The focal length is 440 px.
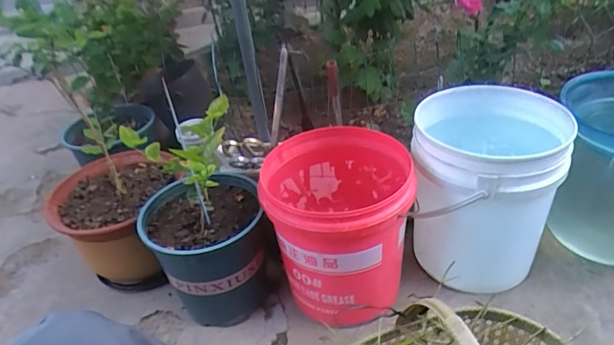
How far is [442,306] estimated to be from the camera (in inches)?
24.30

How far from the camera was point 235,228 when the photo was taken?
0.860m

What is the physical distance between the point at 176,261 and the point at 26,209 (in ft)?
2.959

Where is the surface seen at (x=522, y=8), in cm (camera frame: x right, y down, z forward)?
(49.8, -37.8, 101.2)

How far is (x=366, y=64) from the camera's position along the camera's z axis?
4.791 ft

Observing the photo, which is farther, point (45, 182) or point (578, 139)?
point (45, 182)

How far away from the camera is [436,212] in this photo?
85.4cm

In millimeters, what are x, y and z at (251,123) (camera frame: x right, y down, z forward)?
(-169, -147, 1330)

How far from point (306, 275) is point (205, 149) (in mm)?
315

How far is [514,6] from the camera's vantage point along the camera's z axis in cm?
105.5

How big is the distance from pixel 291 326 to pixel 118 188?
1.716ft

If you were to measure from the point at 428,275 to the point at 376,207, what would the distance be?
35.5 cm

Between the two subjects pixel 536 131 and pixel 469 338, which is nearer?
pixel 469 338

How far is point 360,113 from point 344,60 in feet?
0.587

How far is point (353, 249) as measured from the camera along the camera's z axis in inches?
30.54

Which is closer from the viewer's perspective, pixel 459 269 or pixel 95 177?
pixel 459 269

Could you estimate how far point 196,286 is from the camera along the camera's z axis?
0.867m

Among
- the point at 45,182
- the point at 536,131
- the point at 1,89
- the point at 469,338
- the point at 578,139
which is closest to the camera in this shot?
the point at 469,338

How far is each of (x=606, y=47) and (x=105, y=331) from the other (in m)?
1.977

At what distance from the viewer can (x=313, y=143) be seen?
3.084ft

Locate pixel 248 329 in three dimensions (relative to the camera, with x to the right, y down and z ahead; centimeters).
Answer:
(-12.7, 33.9, 94.6)

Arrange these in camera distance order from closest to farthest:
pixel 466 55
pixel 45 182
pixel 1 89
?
pixel 466 55
pixel 45 182
pixel 1 89

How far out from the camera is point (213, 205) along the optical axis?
94.1cm
